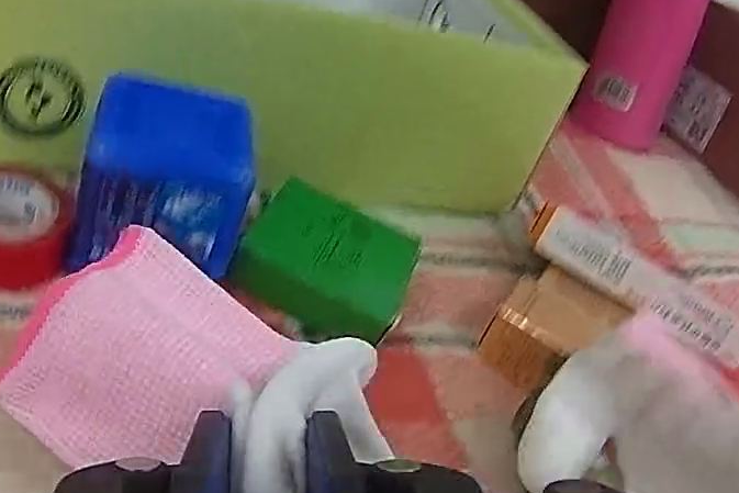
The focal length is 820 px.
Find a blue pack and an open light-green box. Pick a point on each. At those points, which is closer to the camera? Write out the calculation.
Blue pack: pixel (167, 170), depth: about 25.1 cm
Open light-green box: pixel (260, 71), depth: about 30.9 cm
Depths: 25.1 < 30.9
Closer to the camera: blue pack
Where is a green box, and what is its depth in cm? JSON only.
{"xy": [328, 258], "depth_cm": 29.8}
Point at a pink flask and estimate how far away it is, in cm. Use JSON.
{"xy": [656, 6], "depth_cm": 47.7}
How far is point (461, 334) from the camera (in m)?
0.319
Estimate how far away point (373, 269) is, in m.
0.302
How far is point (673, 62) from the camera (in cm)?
49.3
